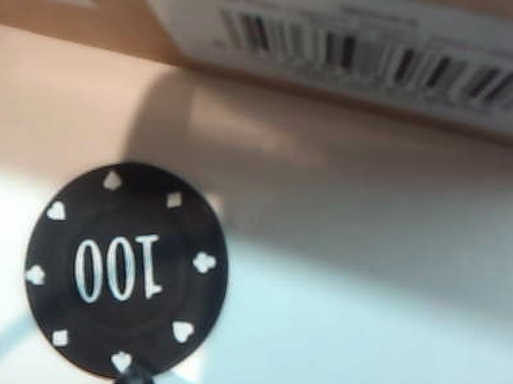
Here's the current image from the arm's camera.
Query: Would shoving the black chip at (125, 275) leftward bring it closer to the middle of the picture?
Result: No.
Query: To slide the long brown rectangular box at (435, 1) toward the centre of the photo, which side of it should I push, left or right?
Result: Right.
